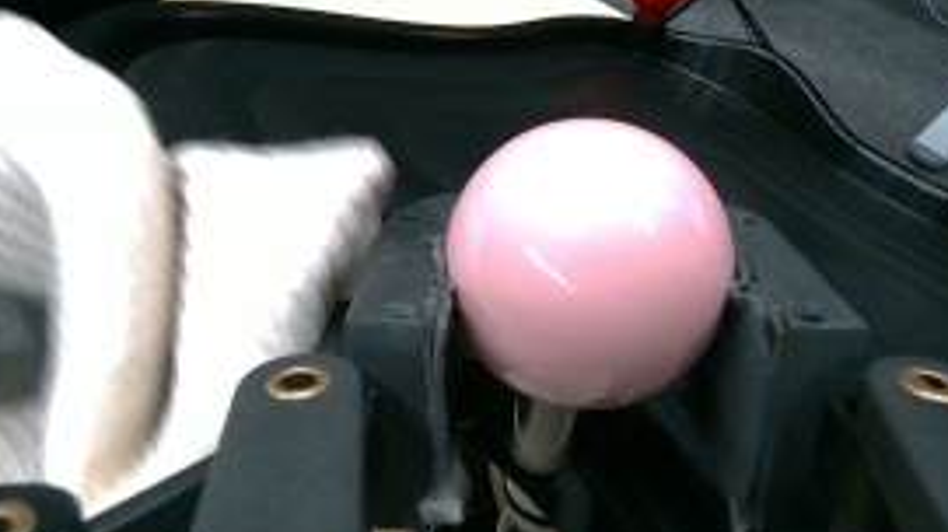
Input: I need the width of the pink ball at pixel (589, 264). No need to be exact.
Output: 3 cm
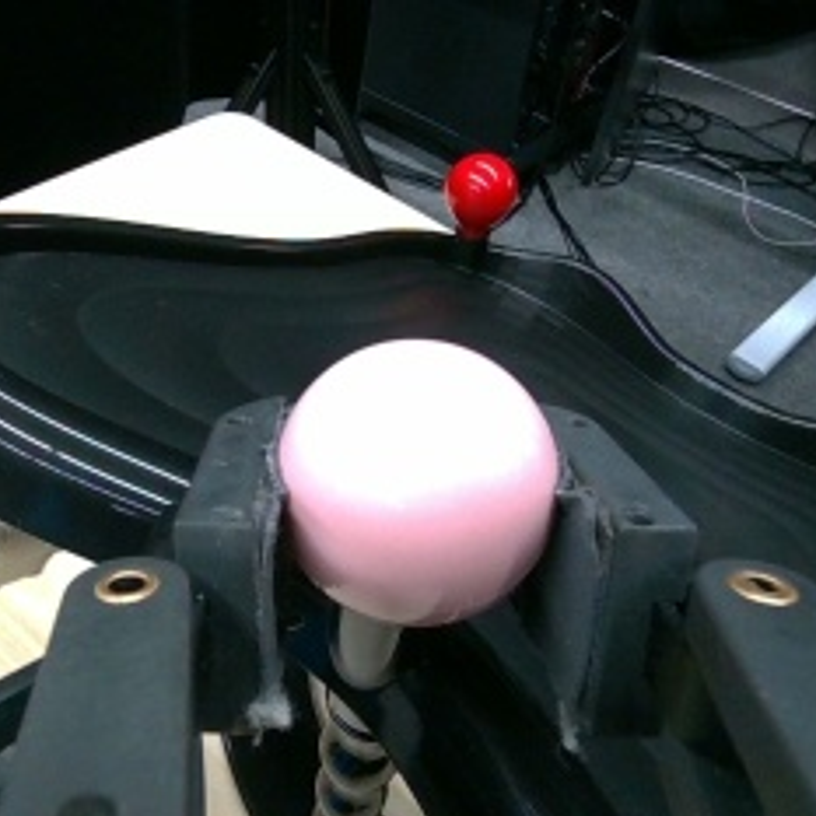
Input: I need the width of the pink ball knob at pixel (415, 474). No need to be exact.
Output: 3 cm
